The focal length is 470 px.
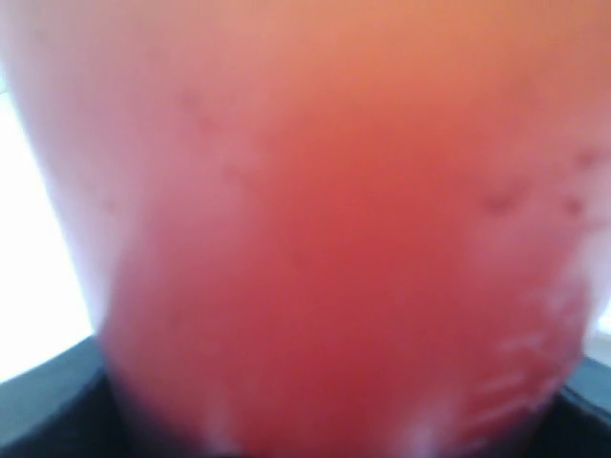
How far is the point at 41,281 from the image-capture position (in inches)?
8.51

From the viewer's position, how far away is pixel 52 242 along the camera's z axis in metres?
0.24

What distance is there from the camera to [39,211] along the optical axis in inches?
10.30

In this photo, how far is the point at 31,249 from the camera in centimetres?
23.5
